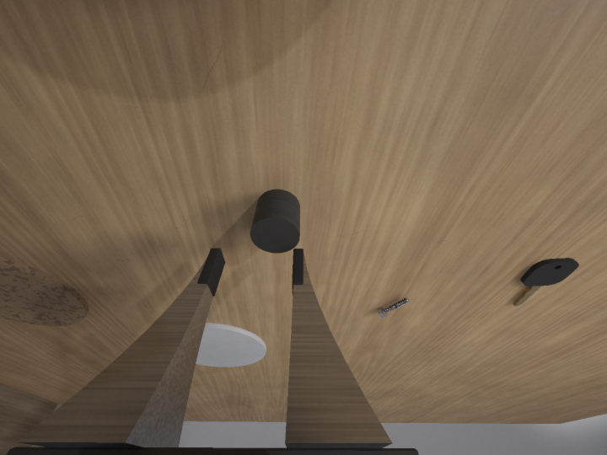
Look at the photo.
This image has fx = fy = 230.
What is the distance between the camera and the key?
I'd estimate 15.8 cm.

Relative to my fingertips, how far to the side is the key?
I'd say 18.5 cm right.

Left of the end effector or right of it, where's the coaster near (229, 346)?
Hmm, left.

Is the cylinder positioned less than 3.8 cm from the arm's fingertips?
yep

Is 10 cm more than the distance from the fingertips to the bolt?
nope

Is it a move to the right to line the TCP up with pixel (90, 109)?
nope

What's the remaining forward stroke to the coaster near (229, 346)?
Close to 1.8 cm.

Would you say pixel (61, 342) is left or right of the gripper?
Looks like left.

